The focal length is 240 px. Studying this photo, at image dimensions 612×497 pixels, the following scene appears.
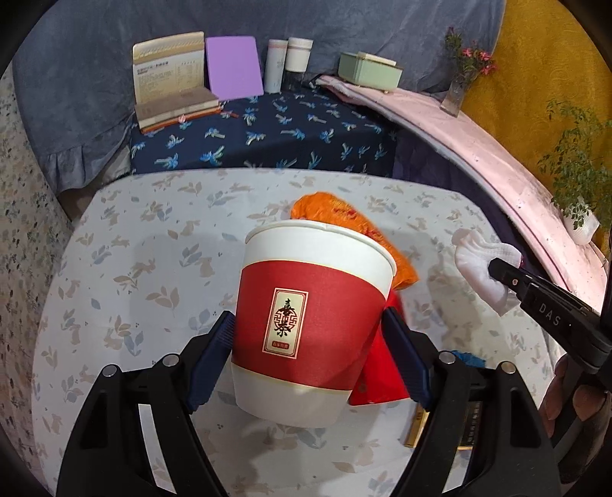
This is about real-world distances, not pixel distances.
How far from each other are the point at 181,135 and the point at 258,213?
32.5 centimetres

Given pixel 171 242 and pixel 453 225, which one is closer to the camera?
pixel 171 242

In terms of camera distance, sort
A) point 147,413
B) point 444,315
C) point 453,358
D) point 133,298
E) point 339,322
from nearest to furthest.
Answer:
1. point 453,358
2. point 339,322
3. point 147,413
4. point 133,298
5. point 444,315

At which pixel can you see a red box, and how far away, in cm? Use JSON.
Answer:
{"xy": [377, 379], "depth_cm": 12.4}

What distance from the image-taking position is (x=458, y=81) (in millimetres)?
680

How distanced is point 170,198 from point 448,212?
406 millimetres

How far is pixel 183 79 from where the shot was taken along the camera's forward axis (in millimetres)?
464

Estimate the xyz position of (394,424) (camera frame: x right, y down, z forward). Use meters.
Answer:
(0.071, 0.142, 0.141)

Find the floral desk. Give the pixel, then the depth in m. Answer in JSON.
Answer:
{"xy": [126, 275], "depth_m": 0.185}

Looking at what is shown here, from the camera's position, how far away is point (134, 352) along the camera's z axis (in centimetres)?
14.3

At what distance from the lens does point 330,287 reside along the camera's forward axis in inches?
3.63

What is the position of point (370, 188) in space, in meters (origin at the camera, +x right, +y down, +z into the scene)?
(0.092, -0.085, 0.321)

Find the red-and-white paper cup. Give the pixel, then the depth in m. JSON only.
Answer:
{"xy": [306, 325], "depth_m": 0.086}

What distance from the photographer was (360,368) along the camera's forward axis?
0.10 metres

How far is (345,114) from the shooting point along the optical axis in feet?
2.01

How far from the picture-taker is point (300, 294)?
3.58 inches

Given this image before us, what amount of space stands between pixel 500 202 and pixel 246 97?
0.72m

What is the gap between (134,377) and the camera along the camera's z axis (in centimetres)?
6.0

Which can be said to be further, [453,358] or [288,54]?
[288,54]

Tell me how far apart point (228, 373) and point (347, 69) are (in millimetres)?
863

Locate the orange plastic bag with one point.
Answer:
(401, 270)
